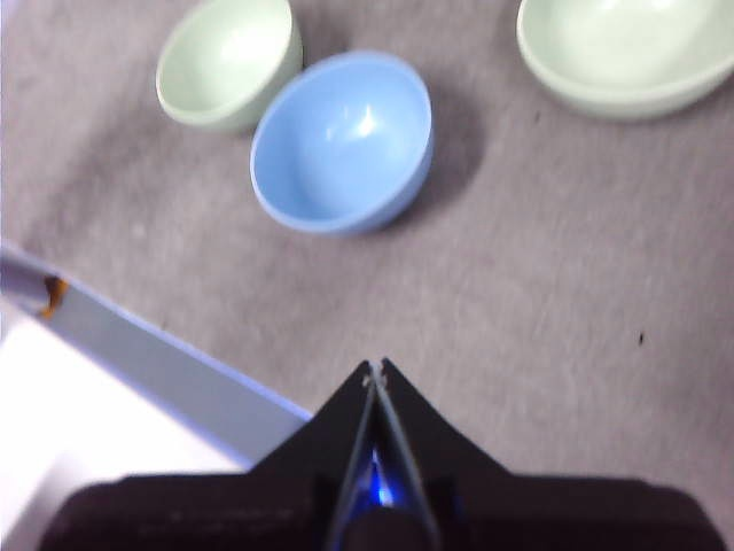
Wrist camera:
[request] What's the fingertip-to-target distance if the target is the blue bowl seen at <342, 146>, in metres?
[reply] about 0.310 metres
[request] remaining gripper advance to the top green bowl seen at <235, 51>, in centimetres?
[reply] about 41.5 centimetres
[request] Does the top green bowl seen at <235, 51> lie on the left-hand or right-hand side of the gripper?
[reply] left
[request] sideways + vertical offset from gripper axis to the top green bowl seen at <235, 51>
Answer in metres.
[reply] left 0.131 metres, then up 0.091 metres
